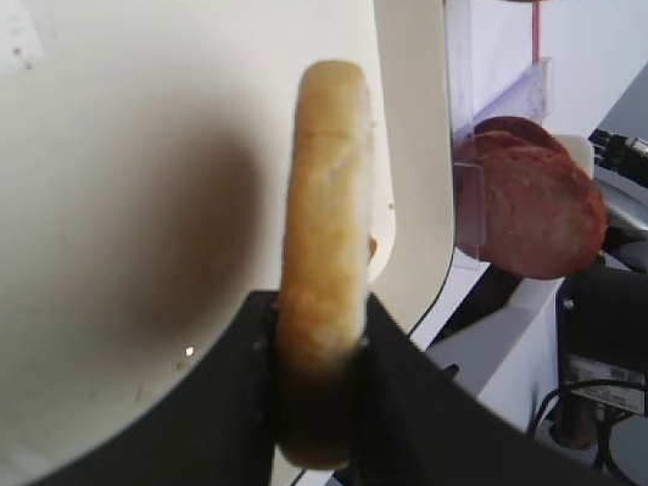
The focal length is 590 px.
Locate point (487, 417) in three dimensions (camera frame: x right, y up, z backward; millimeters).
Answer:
(20, -21, -76)

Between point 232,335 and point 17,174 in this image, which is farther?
point 17,174

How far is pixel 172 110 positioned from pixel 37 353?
66 millimetres

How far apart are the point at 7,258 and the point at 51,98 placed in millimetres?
35

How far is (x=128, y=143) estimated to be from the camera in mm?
143

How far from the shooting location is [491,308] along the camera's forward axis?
418 millimetres

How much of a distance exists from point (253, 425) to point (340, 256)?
29mm

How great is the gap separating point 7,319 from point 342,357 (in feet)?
0.254

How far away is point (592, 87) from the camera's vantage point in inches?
19.59

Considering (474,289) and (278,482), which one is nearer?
(278,482)

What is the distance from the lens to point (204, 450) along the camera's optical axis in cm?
6.6

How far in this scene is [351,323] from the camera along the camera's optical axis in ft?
0.322

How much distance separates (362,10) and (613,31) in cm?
40.0

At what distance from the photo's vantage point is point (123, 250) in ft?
0.489

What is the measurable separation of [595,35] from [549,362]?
0.257 meters

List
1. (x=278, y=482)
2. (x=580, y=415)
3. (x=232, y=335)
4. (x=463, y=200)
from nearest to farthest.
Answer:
1. (x=232, y=335)
2. (x=278, y=482)
3. (x=463, y=200)
4. (x=580, y=415)

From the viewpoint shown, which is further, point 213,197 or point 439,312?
point 439,312

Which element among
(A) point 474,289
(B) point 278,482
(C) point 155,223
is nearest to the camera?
(C) point 155,223

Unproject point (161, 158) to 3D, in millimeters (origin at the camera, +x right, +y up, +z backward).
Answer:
(-42, 22, -152)

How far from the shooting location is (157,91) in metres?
0.146

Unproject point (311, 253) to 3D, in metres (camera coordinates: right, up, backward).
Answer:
(-0.002, -0.002, -0.094)

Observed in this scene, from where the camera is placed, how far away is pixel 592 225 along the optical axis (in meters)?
0.241

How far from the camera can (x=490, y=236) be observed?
10.51 inches
